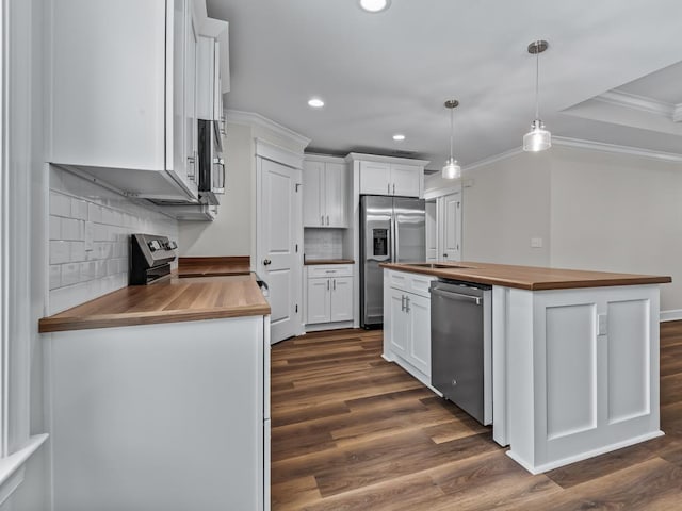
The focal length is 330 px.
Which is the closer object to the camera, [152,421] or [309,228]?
[152,421]

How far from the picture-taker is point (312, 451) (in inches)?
67.1

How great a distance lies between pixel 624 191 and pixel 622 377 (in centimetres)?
371

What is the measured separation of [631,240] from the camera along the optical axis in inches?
171

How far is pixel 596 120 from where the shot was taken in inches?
129

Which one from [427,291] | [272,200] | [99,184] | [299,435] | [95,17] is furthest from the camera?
[272,200]

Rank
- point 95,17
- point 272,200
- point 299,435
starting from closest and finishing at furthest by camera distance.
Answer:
1. point 95,17
2. point 299,435
3. point 272,200

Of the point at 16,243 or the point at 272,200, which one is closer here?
the point at 16,243

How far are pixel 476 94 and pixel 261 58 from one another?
180 cm

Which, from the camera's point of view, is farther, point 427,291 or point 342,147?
point 342,147

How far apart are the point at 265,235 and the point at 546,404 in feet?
9.14

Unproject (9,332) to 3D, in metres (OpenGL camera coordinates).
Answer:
(-0.79, -0.18, -0.79)

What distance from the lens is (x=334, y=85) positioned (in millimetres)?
2697

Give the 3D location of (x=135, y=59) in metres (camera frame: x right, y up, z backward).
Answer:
(-0.61, 0.59, -0.98)

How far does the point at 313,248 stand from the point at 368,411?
291cm

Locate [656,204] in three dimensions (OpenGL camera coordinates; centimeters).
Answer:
(428, 69, -448)

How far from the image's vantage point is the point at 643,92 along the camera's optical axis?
10.2 feet

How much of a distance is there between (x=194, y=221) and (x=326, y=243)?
201 cm

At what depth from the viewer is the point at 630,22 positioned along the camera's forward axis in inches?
74.7

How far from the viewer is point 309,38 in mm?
2080

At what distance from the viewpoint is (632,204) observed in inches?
171

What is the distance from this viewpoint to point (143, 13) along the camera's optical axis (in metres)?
0.98

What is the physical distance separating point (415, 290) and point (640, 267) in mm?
3884
